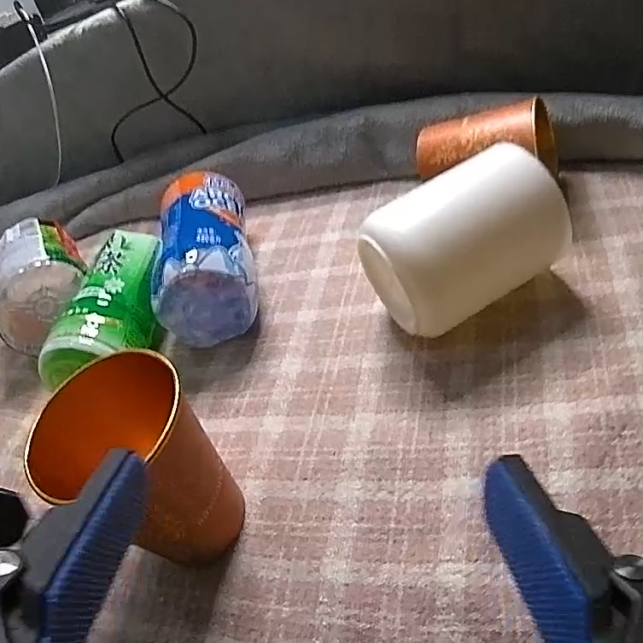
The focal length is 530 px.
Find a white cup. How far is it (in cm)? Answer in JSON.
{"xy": [485, 225], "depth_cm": 23.1}
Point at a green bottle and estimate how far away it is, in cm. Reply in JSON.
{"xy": [110, 314], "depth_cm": 29.0}
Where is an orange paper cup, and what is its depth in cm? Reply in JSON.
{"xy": [452, 141], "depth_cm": 30.8}
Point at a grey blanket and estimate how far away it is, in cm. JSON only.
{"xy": [361, 144], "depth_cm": 38.1}
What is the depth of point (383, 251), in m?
0.236
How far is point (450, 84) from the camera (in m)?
0.368
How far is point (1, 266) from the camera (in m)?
0.331
